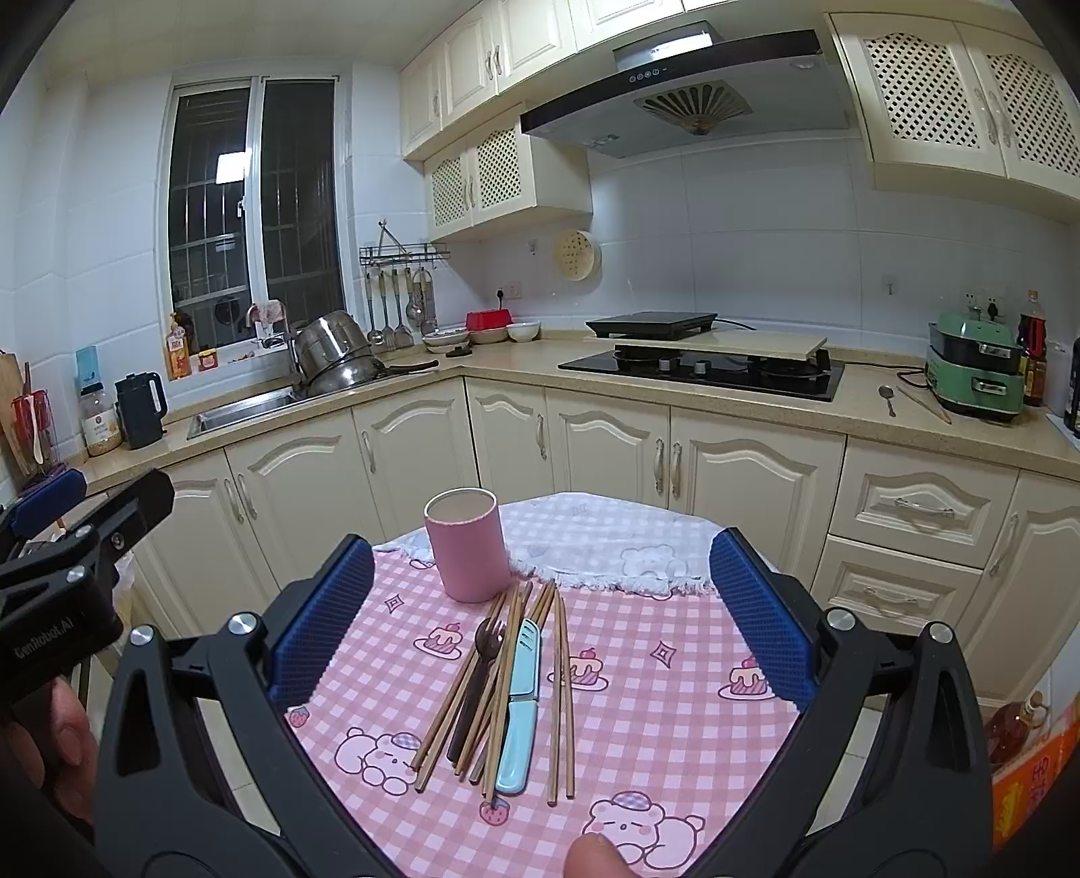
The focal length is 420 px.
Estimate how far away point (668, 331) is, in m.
1.018
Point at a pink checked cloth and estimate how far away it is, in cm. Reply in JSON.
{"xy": [680, 724], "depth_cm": 25.6}
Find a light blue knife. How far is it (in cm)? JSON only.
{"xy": [515, 760], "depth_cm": 23.6}
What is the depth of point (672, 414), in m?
0.920
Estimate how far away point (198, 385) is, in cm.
125.2
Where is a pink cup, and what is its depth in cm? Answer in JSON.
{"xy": [481, 580], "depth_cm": 43.1}
